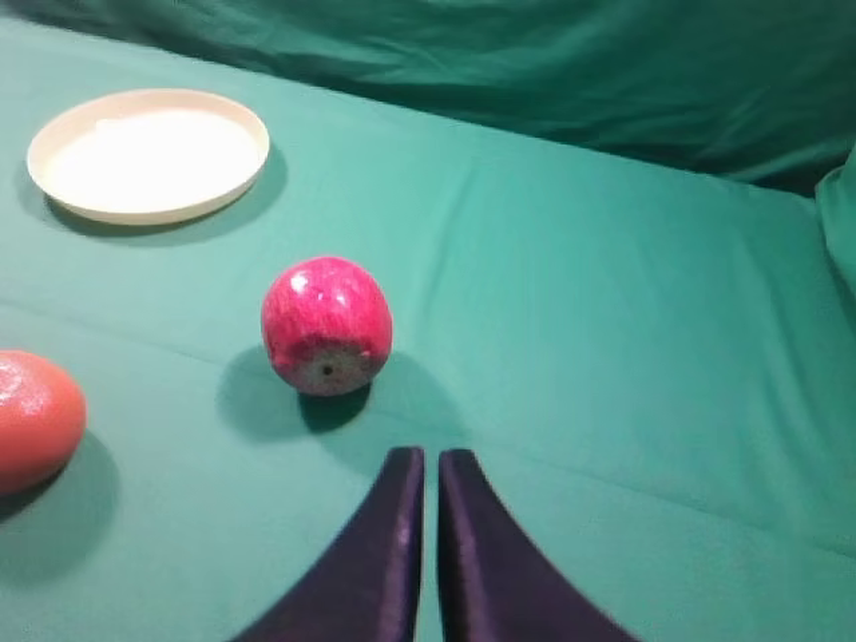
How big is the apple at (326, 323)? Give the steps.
Actual size ≈ 8.1 cm
Endpoints: (307, 261), (348, 392)
Apparent size = √((348 - 307)² + (392 - 261)²) = 137 px
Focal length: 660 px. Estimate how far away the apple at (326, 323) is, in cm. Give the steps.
Depth = focal length · actual size / apparent size = 660 · 8.1 / 137 = 39.0 cm
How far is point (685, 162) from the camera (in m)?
0.667
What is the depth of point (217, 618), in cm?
31.9
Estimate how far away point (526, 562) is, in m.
0.081
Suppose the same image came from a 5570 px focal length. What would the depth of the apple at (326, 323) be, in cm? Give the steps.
Depth = focal length · actual size / apparent size = 5570 · 8.1 / 137 = 329.3 cm
